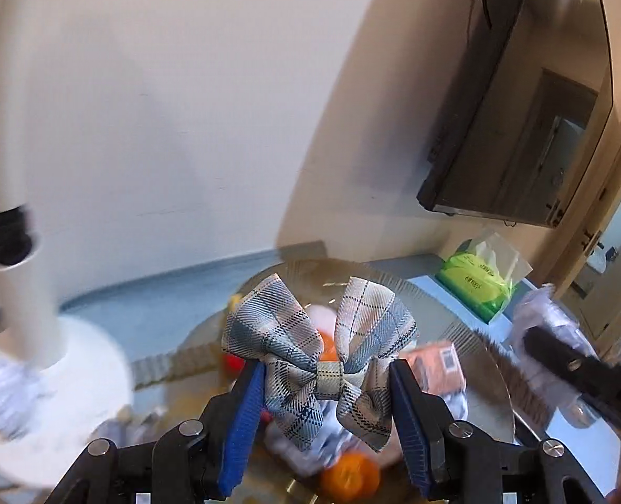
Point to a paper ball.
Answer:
(5, 396)

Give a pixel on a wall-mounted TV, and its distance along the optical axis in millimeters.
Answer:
(522,92), 276 millimeters

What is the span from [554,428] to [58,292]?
595mm

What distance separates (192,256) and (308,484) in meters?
0.230

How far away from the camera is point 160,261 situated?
286 millimetres

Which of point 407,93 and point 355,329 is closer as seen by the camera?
point 355,329

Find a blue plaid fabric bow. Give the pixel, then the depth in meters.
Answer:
[317,366], 0.113 meters

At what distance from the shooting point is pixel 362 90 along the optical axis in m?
0.290

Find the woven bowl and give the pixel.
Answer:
(496,385)

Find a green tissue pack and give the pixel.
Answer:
(477, 280)

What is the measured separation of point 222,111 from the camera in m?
0.234

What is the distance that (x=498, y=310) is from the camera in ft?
1.534

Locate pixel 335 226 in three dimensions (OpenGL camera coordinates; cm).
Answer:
(3.1, 3.1, -40.1)

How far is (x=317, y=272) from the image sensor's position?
0.303 m

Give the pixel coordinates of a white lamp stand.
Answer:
(21, 301)

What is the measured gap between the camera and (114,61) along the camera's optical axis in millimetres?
161

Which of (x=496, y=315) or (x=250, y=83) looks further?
(x=496, y=315)

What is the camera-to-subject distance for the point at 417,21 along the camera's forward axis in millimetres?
258

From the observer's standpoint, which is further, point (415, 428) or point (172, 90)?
point (172, 90)

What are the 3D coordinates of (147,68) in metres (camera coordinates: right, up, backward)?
(-0.114, 0.131, -0.179)

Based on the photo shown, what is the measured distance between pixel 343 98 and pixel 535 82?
0.243 meters

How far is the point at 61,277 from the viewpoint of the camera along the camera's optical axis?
0.224 m

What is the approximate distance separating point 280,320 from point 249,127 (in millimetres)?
194
